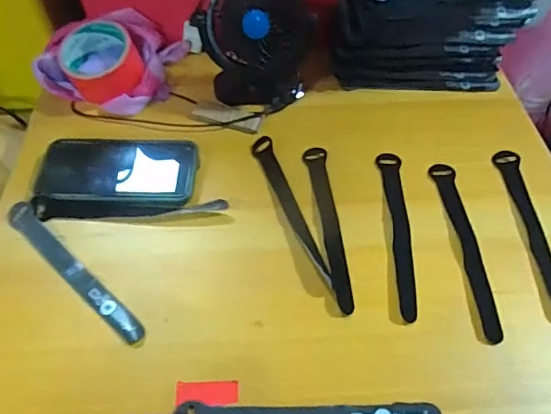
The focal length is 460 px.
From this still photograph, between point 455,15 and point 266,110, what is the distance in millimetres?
241

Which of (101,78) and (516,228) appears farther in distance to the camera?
(101,78)

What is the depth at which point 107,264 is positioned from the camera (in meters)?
0.43

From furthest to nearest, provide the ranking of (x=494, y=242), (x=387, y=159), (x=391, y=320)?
1. (x=387, y=159)
2. (x=494, y=242)
3. (x=391, y=320)

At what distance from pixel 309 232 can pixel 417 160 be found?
0.16 metres

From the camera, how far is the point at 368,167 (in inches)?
19.78

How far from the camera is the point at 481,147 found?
0.53m

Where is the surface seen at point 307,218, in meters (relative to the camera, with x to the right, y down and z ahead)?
(0.032, 0.012, 0.458)

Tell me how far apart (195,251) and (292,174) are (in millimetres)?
135

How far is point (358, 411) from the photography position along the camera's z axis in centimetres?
34.3

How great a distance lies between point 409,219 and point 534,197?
0.446 feet

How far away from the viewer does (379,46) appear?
0.57 meters

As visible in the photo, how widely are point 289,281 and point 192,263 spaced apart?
95 millimetres

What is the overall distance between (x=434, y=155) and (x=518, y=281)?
0.536 feet

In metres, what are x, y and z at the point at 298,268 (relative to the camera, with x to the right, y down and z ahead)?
(0.021, 0.057, 0.420)

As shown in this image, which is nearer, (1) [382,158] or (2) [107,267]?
(2) [107,267]

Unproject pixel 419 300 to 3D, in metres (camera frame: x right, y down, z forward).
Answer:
(0.127, 0.083, 0.404)

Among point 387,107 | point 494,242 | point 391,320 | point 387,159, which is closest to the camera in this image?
point 391,320

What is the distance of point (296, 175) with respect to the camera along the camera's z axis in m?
0.49

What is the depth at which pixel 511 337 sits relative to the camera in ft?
1.27

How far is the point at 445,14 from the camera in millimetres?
537

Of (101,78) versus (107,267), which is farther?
(101,78)

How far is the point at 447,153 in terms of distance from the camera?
51.6cm
